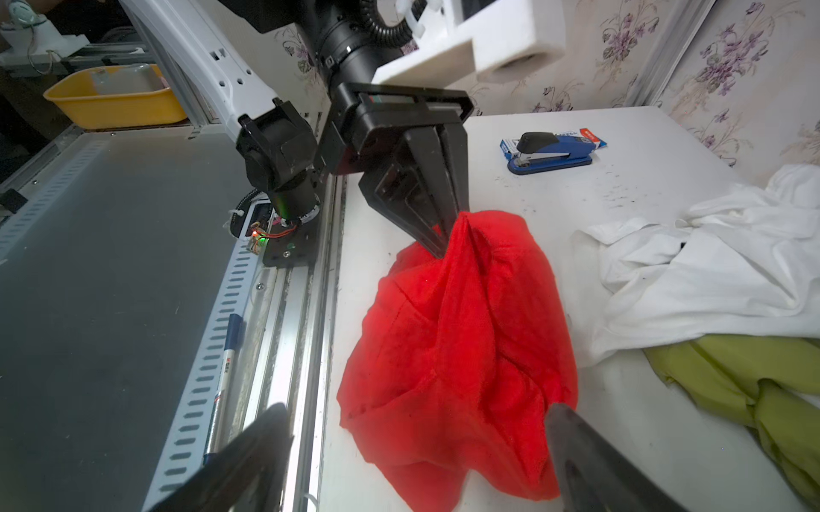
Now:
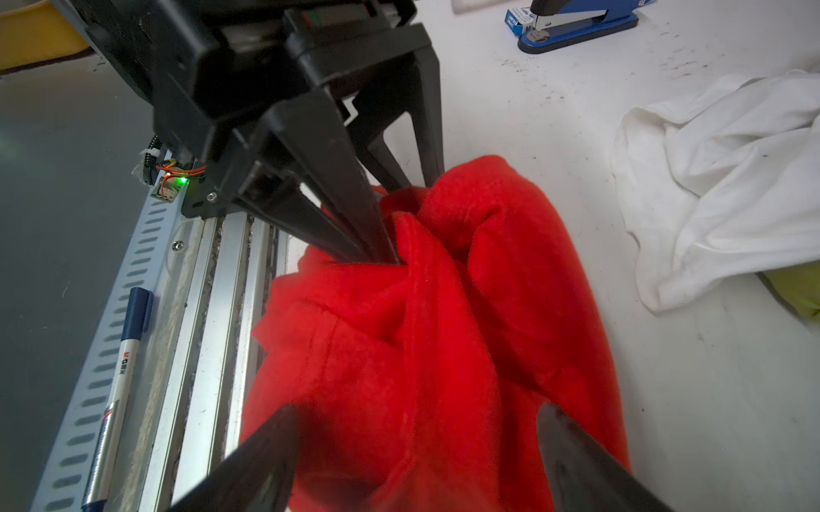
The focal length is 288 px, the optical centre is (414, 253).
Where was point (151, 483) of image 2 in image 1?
hidden
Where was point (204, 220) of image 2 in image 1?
[277, 270]
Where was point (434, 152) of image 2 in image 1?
moved
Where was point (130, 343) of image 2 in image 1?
[230, 352]
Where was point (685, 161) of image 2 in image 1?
[606, 271]
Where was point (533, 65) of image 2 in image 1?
[516, 183]
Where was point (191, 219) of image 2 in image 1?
[269, 268]
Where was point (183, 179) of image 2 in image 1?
[265, 239]
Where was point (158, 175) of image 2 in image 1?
[242, 230]
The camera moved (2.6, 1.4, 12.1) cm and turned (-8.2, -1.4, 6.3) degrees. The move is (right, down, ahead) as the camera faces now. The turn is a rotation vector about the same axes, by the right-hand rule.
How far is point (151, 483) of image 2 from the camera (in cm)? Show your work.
In image 1: hidden, so can't triangulate
Estimated depth ≈ 17.8 cm
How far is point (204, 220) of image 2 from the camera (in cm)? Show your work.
In image 1: (277, 270)
Lens distortion: small
Without the rotation = (277, 270) rotated by (8.2, 1.4, -6.3) degrees = (286, 243)
Shift in x = 286 - 204 = 82 px
Pixels from centre = 286 - 414 = -128 px
Depth = (focal length * move right - pixels from centre * move ahead) / shift = (288 * 2.6 - (-128) * 12.1) / 82 = (748.8 - (-1548.8)) / 82 = 2297.6 / 82 = 28.0 cm
